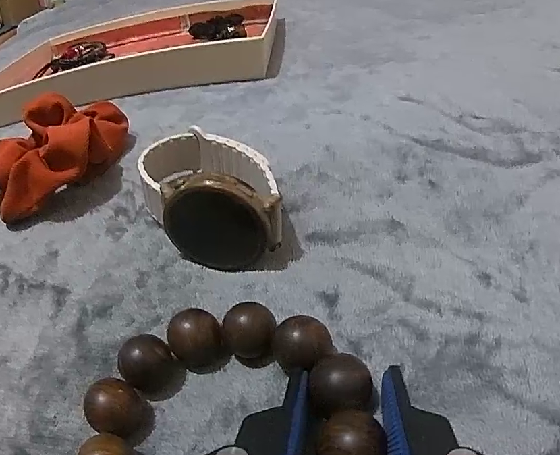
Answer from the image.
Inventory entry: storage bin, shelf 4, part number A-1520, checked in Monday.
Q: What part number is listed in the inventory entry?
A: The part number listed is A-1520.
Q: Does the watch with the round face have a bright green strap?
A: No, the watch's strap is white.
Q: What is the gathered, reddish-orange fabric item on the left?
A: A hair scrunchie
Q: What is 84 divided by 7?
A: It is 12
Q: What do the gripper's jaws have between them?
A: The gripper has part of a loop of dark brown round beads between its jaws.
Q: Quick one: the surface at <499, 443> or the rust-orange fabric scrunchie seen at <54, 152>, which is farther out from the camera?
A: The rust-orange fabric scrunchie seen at <54, 152>
